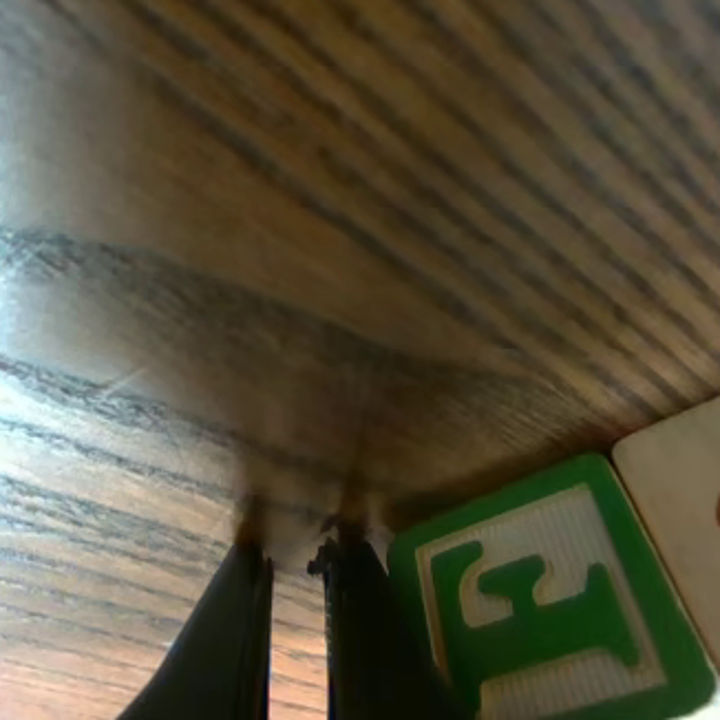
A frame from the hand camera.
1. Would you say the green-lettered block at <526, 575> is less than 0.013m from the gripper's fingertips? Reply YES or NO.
NO
